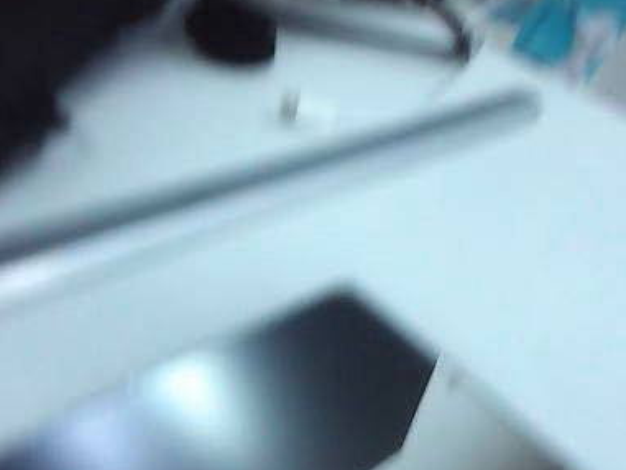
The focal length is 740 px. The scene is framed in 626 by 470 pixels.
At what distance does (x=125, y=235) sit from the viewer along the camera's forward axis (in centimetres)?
23.8

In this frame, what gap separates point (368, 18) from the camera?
425 millimetres

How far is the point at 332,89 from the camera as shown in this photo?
34.6 centimetres

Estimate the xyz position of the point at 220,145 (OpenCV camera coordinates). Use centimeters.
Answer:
(-3.5, -3.4, 29.1)

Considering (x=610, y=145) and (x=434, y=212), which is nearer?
(x=434, y=212)

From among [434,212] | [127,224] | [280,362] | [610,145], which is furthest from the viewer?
[610,145]

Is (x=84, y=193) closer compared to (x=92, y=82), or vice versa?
(x=84, y=193)

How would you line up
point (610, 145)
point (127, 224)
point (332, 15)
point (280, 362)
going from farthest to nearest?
point (332, 15) > point (610, 145) > point (127, 224) > point (280, 362)

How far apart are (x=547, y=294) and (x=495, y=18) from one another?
1.006 ft

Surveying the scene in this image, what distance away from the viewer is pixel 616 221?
294 millimetres

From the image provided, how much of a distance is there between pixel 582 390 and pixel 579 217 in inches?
3.84

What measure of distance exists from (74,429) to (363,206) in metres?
0.135

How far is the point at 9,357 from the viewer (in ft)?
0.636

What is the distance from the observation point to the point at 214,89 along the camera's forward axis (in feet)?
1.074

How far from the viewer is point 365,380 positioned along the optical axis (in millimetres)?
204

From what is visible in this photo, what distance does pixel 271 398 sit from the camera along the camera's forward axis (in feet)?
0.637

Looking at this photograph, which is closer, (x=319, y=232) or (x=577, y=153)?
(x=319, y=232)

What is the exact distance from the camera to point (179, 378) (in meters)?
0.196

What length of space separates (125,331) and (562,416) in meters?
0.124

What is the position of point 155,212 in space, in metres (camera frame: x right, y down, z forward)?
(-0.052, -0.007, 0.250)

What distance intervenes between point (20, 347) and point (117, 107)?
0.131 m

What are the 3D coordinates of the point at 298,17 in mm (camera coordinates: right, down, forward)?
(-7, -114, 401)

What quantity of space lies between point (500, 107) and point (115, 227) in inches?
7.96
